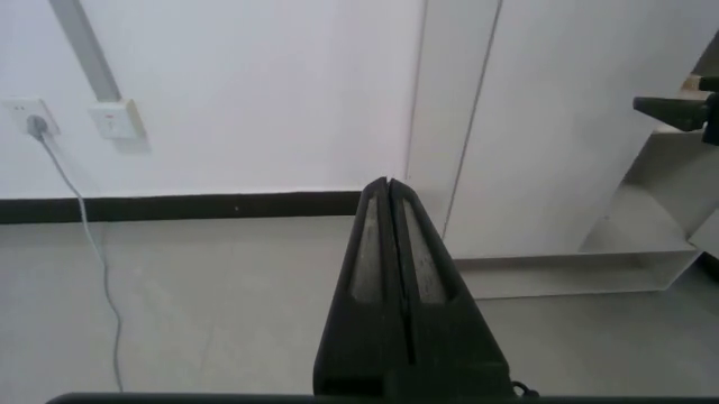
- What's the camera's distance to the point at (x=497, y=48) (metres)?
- Roughly 0.304 metres
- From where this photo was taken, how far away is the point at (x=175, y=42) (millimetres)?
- Roughly 477 millimetres
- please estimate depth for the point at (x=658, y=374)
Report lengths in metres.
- Roughly 0.510 metres
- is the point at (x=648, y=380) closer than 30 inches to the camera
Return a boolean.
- True
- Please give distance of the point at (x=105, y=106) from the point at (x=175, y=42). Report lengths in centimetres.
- Roughly 13.8 centimetres
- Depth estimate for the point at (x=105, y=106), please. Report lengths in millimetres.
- Roughly 505 millimetres
